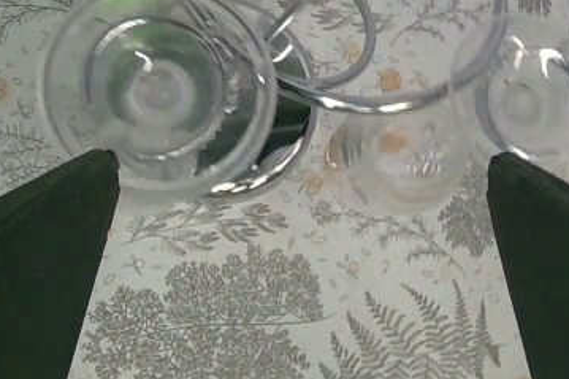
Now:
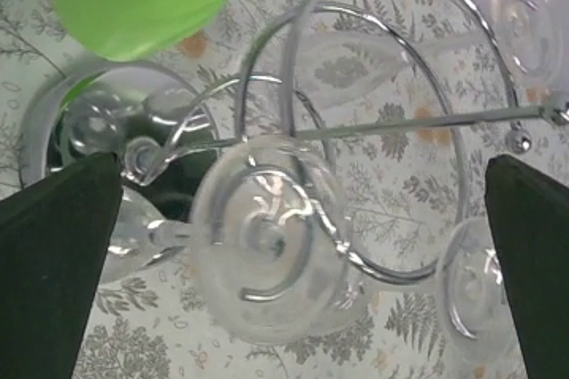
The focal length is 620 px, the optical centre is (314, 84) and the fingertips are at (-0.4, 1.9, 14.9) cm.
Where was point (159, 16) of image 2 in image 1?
out of view
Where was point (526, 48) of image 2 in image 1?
out of view
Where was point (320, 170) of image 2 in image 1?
[220, 5]
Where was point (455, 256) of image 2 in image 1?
[484, 68]
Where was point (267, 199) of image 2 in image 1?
[144, 50]
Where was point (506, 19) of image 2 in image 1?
out of view
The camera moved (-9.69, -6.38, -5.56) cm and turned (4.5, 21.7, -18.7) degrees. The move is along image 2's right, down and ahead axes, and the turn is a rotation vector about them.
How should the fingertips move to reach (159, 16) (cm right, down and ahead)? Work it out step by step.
Match in image 1: out of view, so can't triangulate
Estimated depth ≈ 31.0 cm
Right of the camera = (x − centre x) × depth / focal length = (159 − 314) × 31.0 / 620 = -7.8 cm
Down from the camera = (y − centre y) × depth / focal length = (16 − 84) × 31.0 / 620 = -3.4 cm
Offset = (right, down, depth) − fingertips = (-7.8, -3.4, 31.0) − (-0.4, 1.9, 14.9) = (-7.4, -5.3, 16.1) cm
Between the fingers? no
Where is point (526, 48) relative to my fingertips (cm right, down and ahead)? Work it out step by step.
Match in image 1: out of view, so can't triangulate
Estimated depth ≈ 33.2 cm
Right of the camera = (x − centre x) × depth / focal length = (526 − 314) × 33.2 / 620 = 11.4 cm
Down from the camera = (y − centre y) × depth / focal length = (48 − 84) × 33.2 / 620 = -1.9 cm
Offset = (right, down, depth) − fingertips = (11.4, -1.9, 33.2) − (-0.4, 1.9, 14.9) = (11.8, -3.8, 18.3) cm
Between the fingers? no
